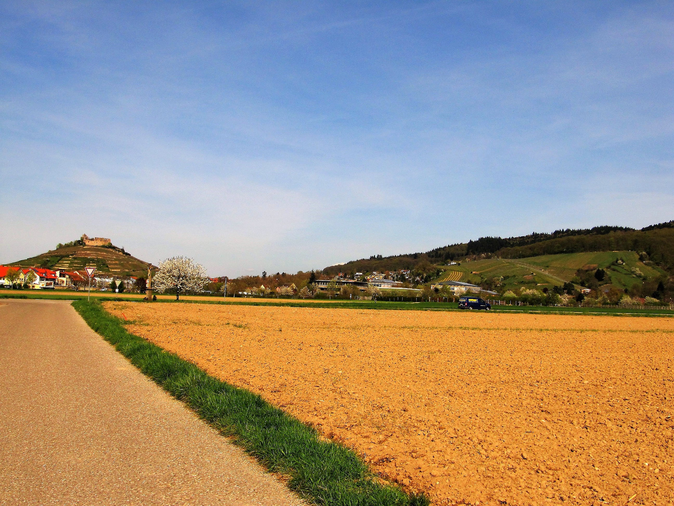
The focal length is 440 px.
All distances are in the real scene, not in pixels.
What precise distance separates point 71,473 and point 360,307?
59.3 m

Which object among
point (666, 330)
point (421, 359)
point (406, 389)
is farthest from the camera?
point (666, 330)

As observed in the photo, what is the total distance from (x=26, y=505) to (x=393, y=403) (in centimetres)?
653

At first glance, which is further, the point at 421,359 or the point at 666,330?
the point at 666,330

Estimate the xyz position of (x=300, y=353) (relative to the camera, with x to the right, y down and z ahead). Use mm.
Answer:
(-1360, 3716, 16188)

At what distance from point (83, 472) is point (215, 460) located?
1.51 m

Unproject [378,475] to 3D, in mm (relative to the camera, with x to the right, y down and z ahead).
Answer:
(526, 2826, 5555)

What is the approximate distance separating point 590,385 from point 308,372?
7.93m

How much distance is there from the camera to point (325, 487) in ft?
16.1

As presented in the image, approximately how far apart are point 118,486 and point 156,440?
154 centimetres

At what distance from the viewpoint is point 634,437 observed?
25.1 feet

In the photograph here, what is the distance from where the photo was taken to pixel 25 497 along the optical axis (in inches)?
177

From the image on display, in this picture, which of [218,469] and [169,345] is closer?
[218,469]

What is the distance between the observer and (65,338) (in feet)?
59.5

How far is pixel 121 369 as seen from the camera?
11758 mm

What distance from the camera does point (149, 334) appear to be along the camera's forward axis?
20.5 meters

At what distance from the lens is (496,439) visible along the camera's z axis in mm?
7152

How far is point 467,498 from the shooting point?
5.05 m

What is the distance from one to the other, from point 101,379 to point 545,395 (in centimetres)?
1078

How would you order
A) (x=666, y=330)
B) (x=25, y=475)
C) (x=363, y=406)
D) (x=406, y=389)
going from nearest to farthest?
(x=25, y=475), (x=363, y=406), (x=406, y=389), (x=666, y=330)

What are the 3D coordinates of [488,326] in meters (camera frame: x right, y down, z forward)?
(12.34, 5.97, 35.66)

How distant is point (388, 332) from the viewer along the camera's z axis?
2719cm
